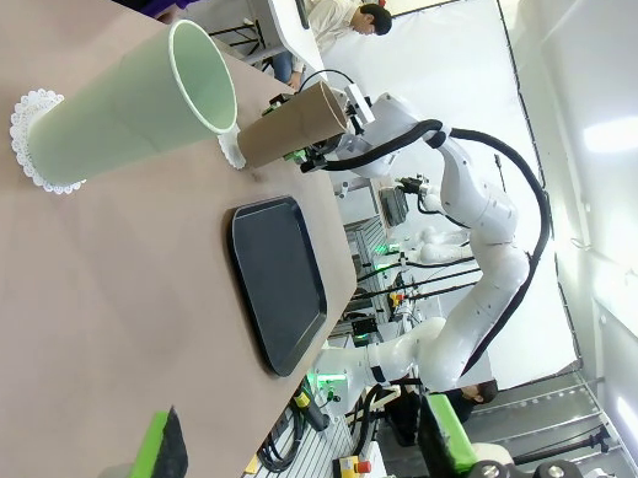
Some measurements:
### Is the spot at pixel [632, 403] further away from the camera than the spot at pixel [532, 371]? True or false?
false

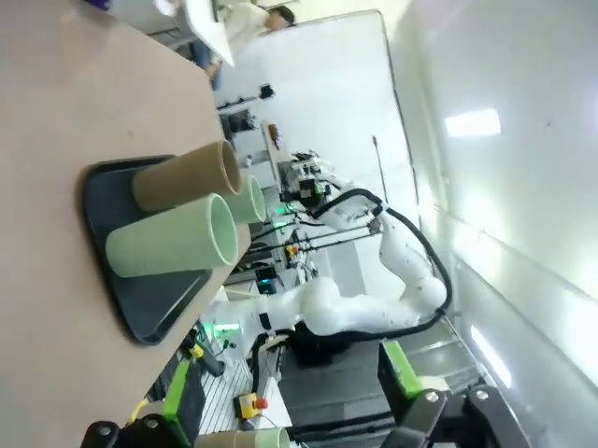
### Is the spot at pixel [489, 234] further away from the camera than the spot at pixel [537, 93]? True or false?
true

